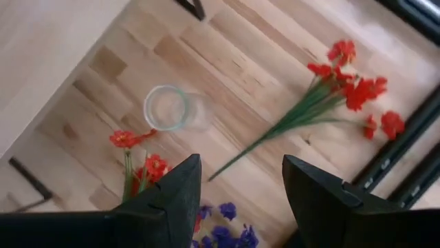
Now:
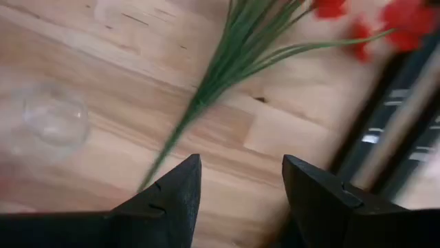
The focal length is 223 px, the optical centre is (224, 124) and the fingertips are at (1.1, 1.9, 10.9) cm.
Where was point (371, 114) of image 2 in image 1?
[369, 172]
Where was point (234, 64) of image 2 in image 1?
[299, 117]
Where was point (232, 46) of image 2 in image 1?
[301, 108]
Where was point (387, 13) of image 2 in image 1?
[384, 117]
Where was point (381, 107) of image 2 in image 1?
[375, 170]
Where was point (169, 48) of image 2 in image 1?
[268, 99]
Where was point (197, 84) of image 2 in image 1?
[276, 121]
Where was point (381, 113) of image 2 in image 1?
[375, 172]
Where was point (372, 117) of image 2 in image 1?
[369, 173]
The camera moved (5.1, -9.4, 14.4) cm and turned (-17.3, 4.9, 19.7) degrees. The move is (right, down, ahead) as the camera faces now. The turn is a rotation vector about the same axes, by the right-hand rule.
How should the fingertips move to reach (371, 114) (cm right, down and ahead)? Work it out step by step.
In image 1: (369, 172)
Lens distortion: small
Without the rotation = (369, 172) rotated by (17.3, -4.9, -19.7) degrees = (341, 58)
Shift in y = 58 - 114 = -56 px
Pixels from centre = 58 - 124 = -66 px
Depth = (focal length × move down - pixels from centre × move ahead) / shift = (223 × (-9.4) - (-66) × 14.4) / (-56) = (-2096.2 - (-950.4)) / (-56) = -1145.8 / (-56) = 20.5 cm
Right of the camera ≈ 13.7 cm
Down from the camera ≈ -1.0 cm
From the fingertips = (right, down, depth) - fingertips = (13.7, -1.0, 20.5) - (1.1, 1.9, 10.9) = (12.6, -2.9, 9.6) cm
Between the fingers? no
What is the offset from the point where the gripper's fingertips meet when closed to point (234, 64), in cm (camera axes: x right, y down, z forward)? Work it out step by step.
In image 1: (299, 117)
Lens distortion: small
Without the rotation = (299, 117) rotated by (17.3, -4.9, -19.7) degrees = (264, 26)
Shift in y = 26 - 64 = -38 px
Pixels from centre = 26 - 124 = -98 px
Depth = (focal length × move down - pixels from centre × move ahead) / shift = (223 × (-9.4) - (-98) × 14.4) / (-38) = (-2096.2 - (-1411.2)) / (-38) = -685 / (-38) = 18.0 cm
Right of the camera = (x - centre x) × depth / focal length = (234 - 224) × 18.0 / 223 = 0.8 cm
Down from the camera = (y - centre y) × depth / focal length = (64 - 124) × 18.0 / 223 = -4.8 cm
From the fingertips = (right, down, depth) - fingertips = (0.8, -4.8, 18.0) - (1.1, 1.9, 10.9) = (-0.3, -6.7, 7.1) cm
Between the fingers? no
